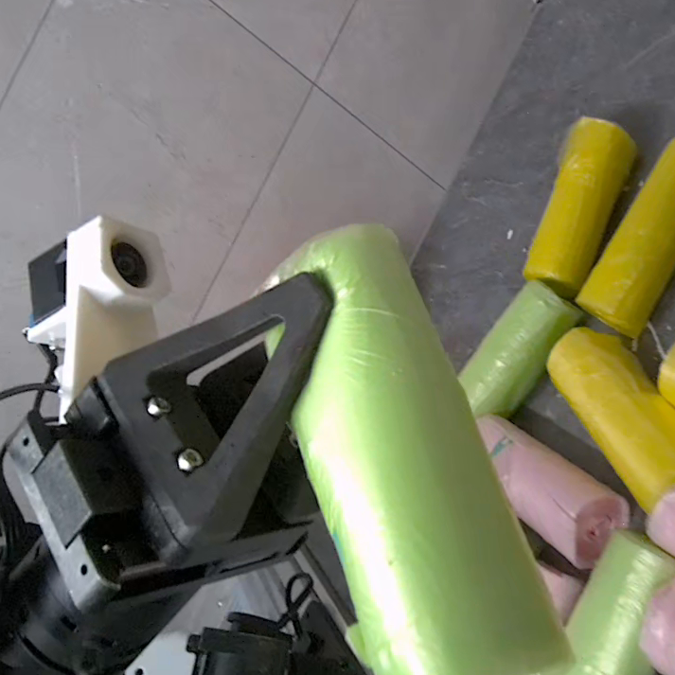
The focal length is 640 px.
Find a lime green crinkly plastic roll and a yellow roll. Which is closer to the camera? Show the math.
Lime green crinkly plastic roll: at (460, 638), depth ≈ 14.4 cm
Yellow roll: at (637, 263), depth ≈ 44.9 cm
Depths: 14.4 < 44.9
Closer: lime green crinkly plastic roll
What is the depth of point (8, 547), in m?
0.210
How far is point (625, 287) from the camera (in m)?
0.450
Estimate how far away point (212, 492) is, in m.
0.185
